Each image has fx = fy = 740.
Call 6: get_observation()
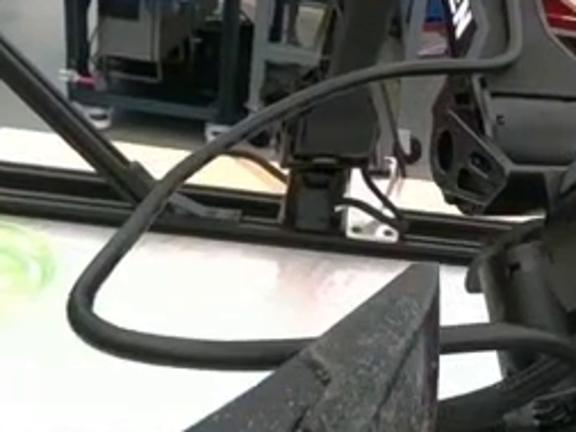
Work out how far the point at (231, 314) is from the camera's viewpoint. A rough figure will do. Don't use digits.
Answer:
Twenty-four inches
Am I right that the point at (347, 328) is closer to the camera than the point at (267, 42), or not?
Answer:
Yes
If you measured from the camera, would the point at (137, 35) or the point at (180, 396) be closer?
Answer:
The point at (180, 396)
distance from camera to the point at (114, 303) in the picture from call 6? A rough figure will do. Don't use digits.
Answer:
Twenty-four inches
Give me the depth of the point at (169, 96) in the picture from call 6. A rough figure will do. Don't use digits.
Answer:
One hundred fifteen inches
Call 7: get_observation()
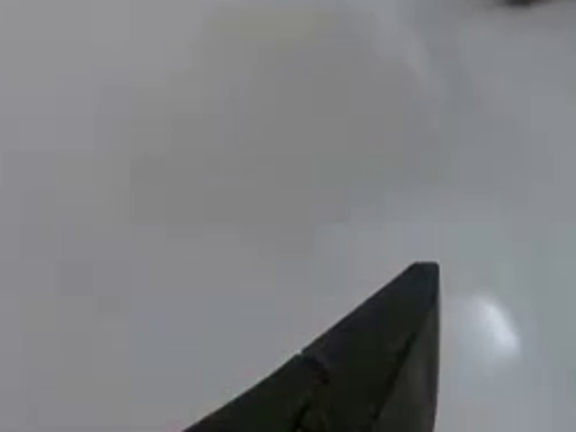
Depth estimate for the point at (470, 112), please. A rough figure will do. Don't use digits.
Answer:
Seven inches
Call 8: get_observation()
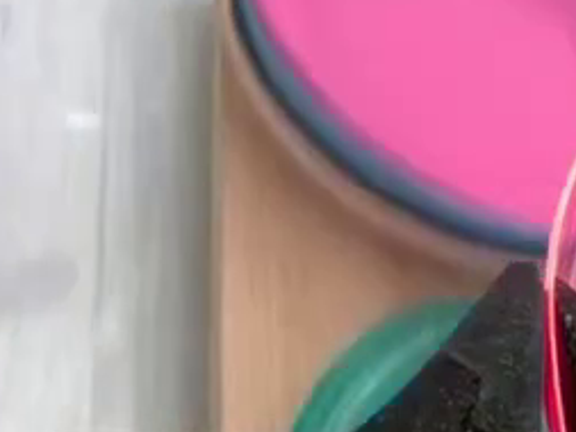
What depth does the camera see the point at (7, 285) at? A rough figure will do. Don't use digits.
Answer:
Ten inches
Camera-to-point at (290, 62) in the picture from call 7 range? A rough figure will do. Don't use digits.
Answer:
Seven inches
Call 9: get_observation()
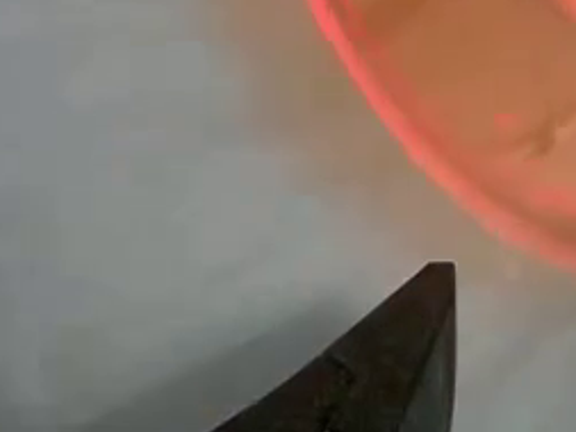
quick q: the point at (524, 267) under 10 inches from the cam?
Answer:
Yes
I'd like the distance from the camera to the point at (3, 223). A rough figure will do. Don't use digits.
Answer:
Four inches
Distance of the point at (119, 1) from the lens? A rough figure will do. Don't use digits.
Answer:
Five inches
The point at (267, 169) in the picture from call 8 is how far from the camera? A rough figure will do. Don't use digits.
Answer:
Ten inches
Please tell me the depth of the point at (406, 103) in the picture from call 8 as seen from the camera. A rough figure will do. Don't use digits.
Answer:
Nine inches
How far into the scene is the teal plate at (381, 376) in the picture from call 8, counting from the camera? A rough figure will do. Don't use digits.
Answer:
Eight inches
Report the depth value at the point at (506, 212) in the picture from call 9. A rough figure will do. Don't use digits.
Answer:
Six inches
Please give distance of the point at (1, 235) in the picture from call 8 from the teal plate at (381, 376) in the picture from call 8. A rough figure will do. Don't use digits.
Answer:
Five inches
